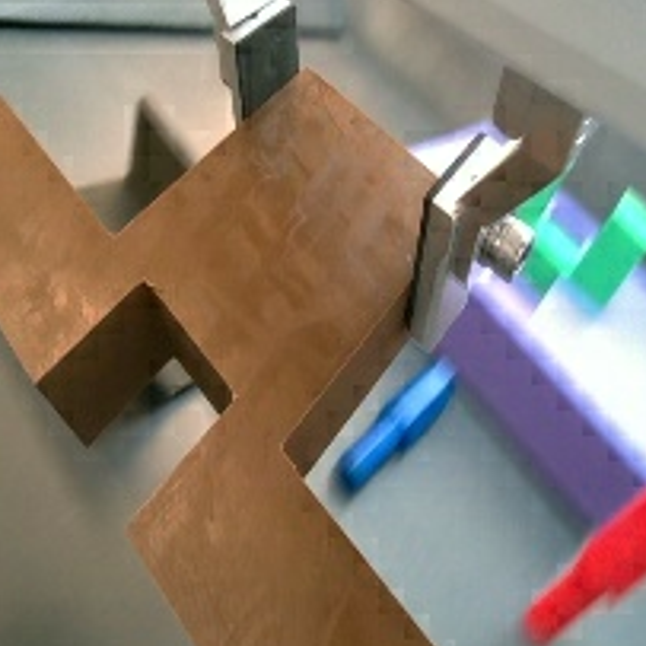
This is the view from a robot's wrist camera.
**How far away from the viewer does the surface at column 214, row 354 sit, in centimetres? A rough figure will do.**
It's 12 centimetres away.

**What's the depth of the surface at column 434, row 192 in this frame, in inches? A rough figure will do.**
Close to 4 inches.

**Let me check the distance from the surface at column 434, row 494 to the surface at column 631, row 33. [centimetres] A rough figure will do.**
25 centimetres

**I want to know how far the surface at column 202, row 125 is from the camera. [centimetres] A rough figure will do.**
40 centimetres from the camera.

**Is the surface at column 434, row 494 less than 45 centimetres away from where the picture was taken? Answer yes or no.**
yes

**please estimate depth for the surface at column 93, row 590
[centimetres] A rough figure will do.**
Estimated at 18 centimetres.

